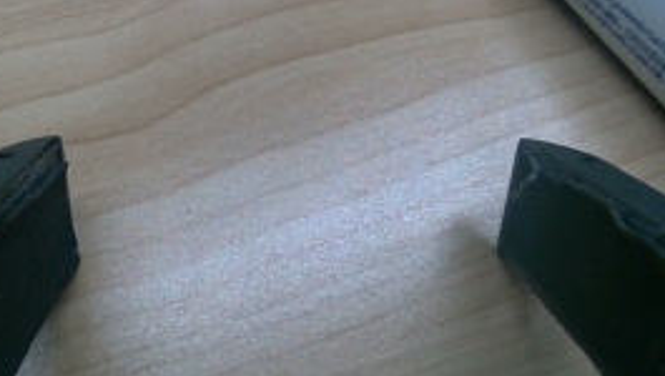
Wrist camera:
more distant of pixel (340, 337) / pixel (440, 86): Pixel (440, 86).
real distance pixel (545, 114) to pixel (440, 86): 2.3 centimeters.
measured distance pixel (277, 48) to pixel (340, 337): 6.5 centimeters.
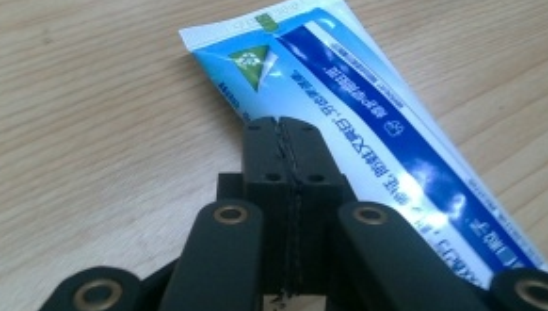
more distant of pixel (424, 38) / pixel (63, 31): Pixel (424, 38).
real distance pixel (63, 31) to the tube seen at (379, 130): 10.5 centimeters.
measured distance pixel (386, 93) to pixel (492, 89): 5.5 centimeters.
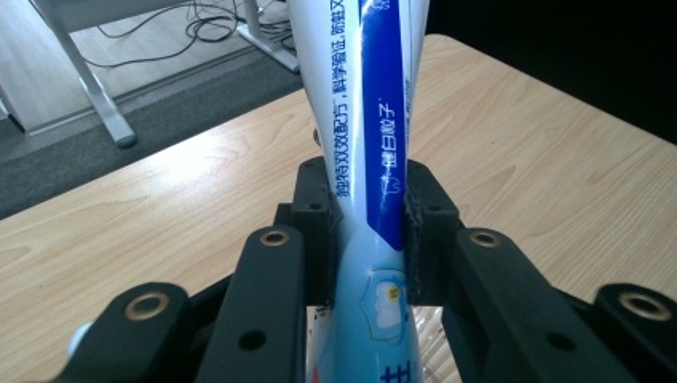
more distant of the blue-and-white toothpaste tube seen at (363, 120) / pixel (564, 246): Pixel (564, 246).
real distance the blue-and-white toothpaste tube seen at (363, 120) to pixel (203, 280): 19.7 centimeters.
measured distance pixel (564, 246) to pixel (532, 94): 20.2 centimeters.
